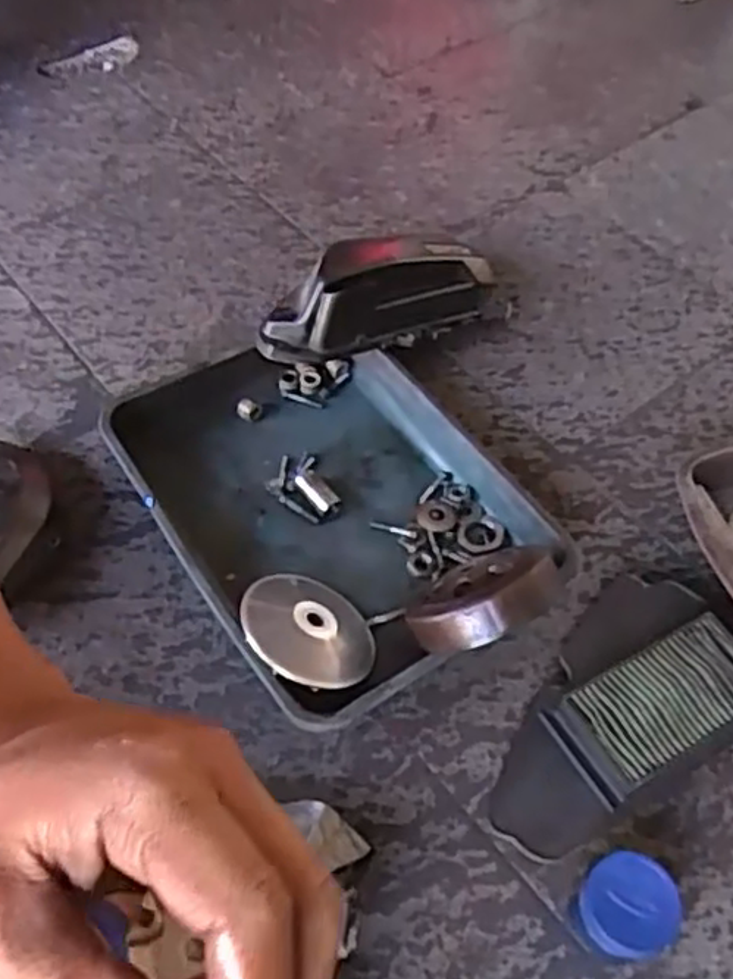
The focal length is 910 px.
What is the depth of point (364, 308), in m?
0.824
